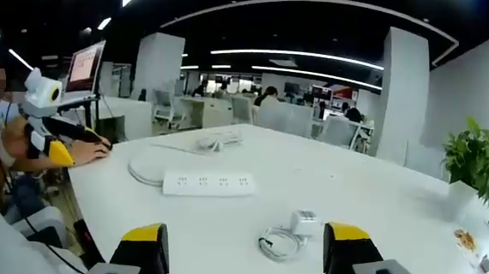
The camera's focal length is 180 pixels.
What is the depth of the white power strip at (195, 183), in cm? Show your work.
True span ≈ 20.0 cm
Edge pixels: (163, 182), (255, 185)
Span in pixels = √((255 − 163)² + (185 − 182)²) = 92 px
Depth = focal length × true span / span in pixels = 180 × 20.0 / 92 = 39.1 cm
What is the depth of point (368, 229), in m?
0.292
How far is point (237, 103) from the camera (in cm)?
252.1
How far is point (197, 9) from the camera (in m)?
2.971
